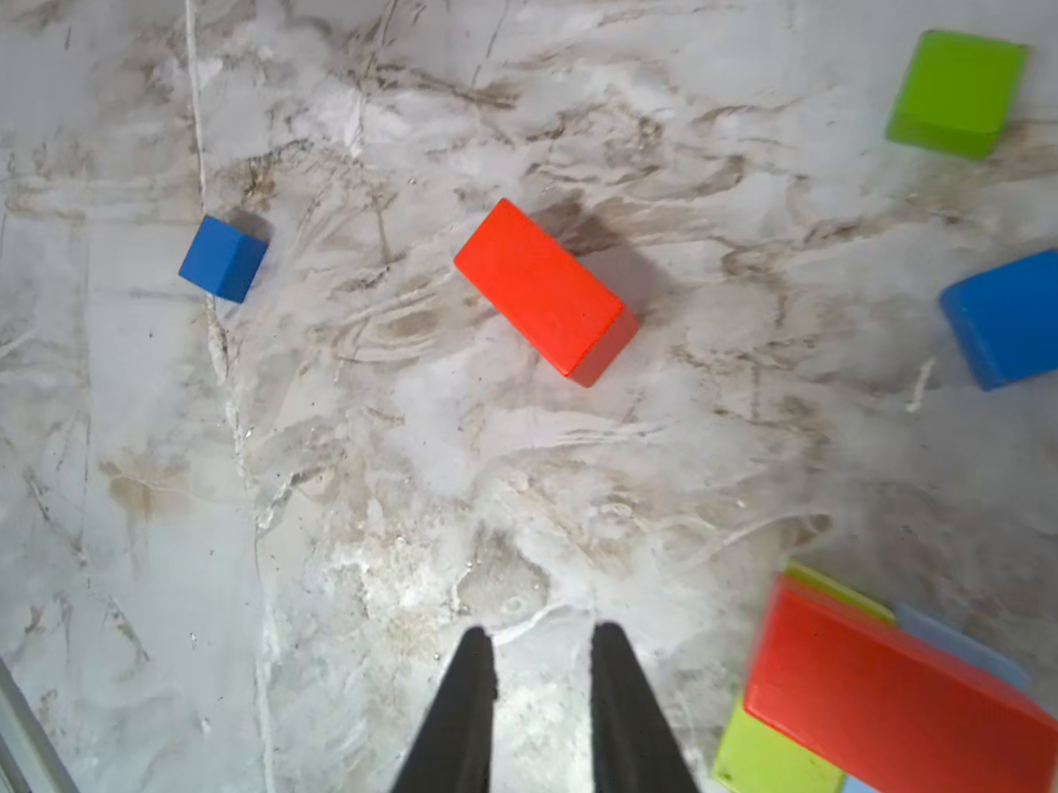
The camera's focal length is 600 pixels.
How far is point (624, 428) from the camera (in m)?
0.21
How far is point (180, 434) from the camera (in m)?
0.28
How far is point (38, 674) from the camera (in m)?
0.28
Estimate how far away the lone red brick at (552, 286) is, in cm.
19.1
